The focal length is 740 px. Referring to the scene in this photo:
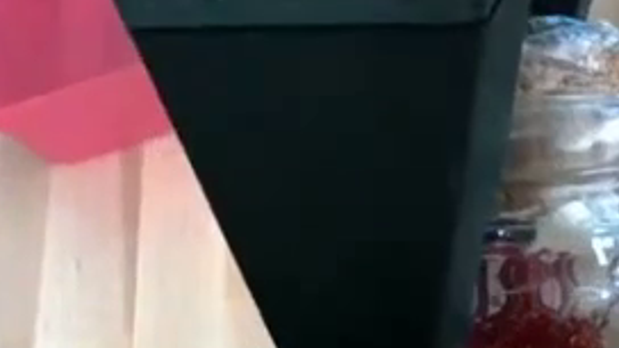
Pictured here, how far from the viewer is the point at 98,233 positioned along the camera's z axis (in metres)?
0.397

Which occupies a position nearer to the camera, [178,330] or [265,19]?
[265,19]

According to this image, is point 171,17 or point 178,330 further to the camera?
point 178,330

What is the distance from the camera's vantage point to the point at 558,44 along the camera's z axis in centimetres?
6.9

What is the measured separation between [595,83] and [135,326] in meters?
0.333

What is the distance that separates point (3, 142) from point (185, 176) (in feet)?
0.327

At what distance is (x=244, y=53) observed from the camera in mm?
58

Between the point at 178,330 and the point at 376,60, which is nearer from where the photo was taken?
the point at 376,60

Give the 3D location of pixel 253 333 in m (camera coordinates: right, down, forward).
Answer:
(-0.026, 0.077, 0.364)

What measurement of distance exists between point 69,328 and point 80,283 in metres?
0.023

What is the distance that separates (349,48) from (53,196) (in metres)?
0.380

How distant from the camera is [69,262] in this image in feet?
1.285

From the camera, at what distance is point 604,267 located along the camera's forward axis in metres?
0.065

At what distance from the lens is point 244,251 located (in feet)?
0.218

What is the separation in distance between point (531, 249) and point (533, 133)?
0.035 ft

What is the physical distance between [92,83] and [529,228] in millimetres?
317

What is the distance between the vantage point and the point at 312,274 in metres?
0.064

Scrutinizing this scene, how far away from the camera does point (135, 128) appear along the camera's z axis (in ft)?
1.317

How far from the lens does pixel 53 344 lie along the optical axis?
37.3 cm

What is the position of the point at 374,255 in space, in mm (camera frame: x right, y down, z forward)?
(5, 7, 61)

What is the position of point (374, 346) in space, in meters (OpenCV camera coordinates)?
(0.006, 0.015, 0.065)
